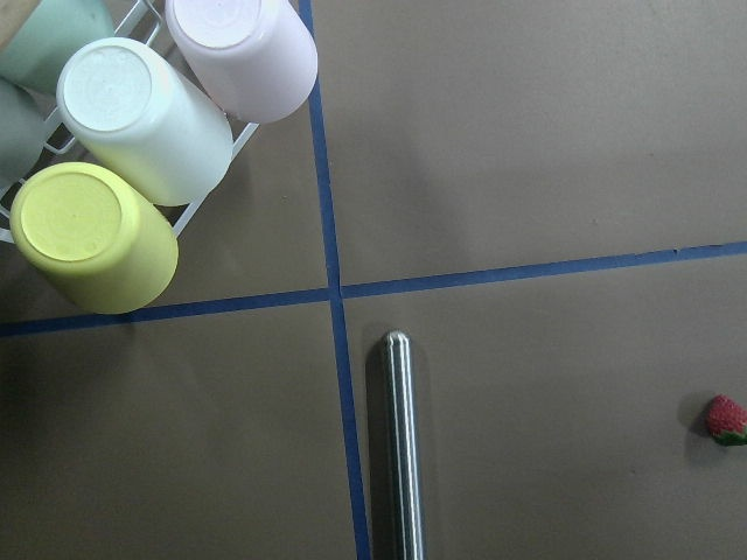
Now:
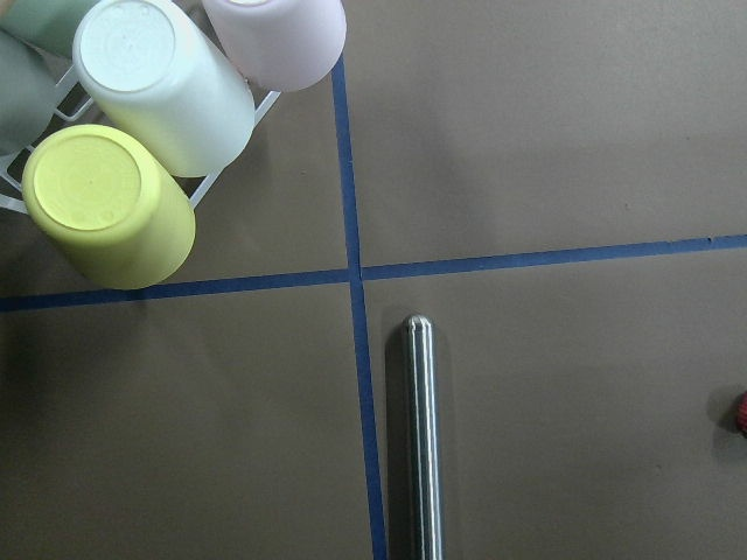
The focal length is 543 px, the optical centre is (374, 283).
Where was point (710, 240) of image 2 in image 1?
[676, 252]
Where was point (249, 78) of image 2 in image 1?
[228, 112]
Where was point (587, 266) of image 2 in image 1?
[558, 280]
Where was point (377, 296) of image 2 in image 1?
[357, 314]
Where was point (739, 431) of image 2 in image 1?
[710, 435]
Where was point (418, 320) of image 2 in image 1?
[395, 335]
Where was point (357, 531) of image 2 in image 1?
[342, 542]
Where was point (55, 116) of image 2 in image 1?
[45, 149]
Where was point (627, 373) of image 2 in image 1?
[599, 382]
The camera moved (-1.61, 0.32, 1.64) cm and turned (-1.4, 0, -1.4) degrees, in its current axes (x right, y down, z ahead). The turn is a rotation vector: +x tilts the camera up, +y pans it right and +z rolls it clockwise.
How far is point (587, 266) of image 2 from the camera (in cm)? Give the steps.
In image 1: (558, 280)
Lens distortion: small
Corrected for the turn = (558, 280) rotated by (1.4, 0, 1.4) degrees = (558, 271)
Shift in x = 558 - 587 = -29 px
Pixels from centre = 558 - 374 = 184 px
Depth = (focal length × move right - pixels from centre × move ahead) / shift = (543 × (-1.61) - 184 × 1.64) / (-29) = (-874.23 - 301.76) / (-29) = -1175.99 / (-29) = 40.6 cm
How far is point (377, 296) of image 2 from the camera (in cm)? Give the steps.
In image 1: (357, 314)
Lens distortion: small
Corrected for the turn = (357, 314) rotated by (1.4, 0, 1.4) degrees = (356, 300)
Shift in x = 356 - 377 = -21 px
Pixels from centre = 356 - 374 = -18 px
Depth = (focal length × move right - pixels from centre × move ahead) / shift = (543 × (-1.61) - (-18) × 1.64) / (-21) = (-874.23 - (-29.52)) / (-21) = -844.71 / (-21) = 40.2 cm
